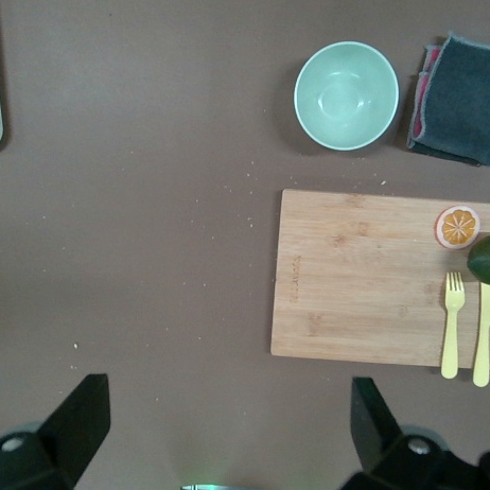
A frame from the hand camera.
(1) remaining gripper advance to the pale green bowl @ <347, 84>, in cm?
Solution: 36 centimeters.
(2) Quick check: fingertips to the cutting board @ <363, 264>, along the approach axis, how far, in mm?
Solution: 389 millimeters.
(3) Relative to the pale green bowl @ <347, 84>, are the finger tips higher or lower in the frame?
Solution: Lower.
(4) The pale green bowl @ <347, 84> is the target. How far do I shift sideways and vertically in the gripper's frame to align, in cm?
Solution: Right by 12 centimeters and up by 21 centimeters.
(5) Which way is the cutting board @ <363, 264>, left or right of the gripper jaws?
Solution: Right.
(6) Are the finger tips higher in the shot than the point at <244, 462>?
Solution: Yes.
